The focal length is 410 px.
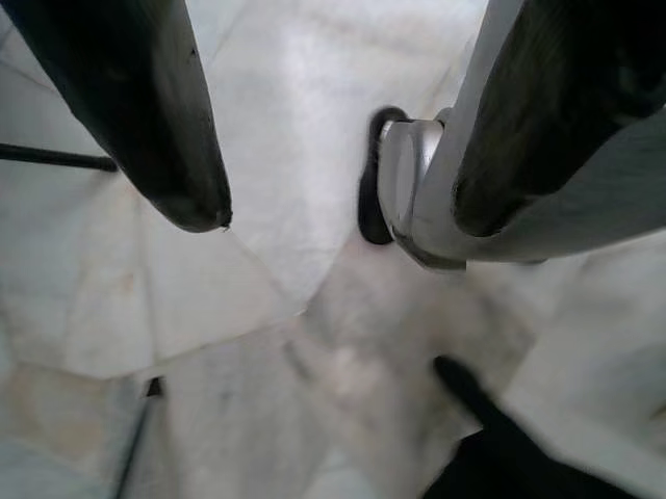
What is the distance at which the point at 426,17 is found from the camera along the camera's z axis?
592mm

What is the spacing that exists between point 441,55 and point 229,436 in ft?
2.09

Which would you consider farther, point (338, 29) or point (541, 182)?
point (338, 29)

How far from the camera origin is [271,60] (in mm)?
607

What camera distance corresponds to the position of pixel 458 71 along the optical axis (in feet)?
1.93

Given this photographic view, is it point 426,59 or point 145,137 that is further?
point 426,59

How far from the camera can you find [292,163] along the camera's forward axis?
0.61 m

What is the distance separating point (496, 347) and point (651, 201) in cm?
49.6

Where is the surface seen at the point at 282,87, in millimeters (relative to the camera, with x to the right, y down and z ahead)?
(-75, -247, 606)

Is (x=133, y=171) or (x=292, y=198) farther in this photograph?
(x=292, y=198)

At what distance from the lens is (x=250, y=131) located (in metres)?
0.61

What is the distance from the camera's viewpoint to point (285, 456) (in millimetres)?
619

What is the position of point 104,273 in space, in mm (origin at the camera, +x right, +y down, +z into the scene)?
(-348, 26, 628)

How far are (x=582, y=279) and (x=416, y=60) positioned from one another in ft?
1.30

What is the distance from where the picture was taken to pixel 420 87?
1.944 feet

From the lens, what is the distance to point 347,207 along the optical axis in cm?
60.7

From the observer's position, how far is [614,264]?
596mm

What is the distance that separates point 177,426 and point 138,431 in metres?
0.08

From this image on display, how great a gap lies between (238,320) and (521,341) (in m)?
0.42

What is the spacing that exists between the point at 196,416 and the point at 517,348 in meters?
0.49

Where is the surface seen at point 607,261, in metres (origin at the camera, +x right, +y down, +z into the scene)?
(0.395, 0.006, 0.597)
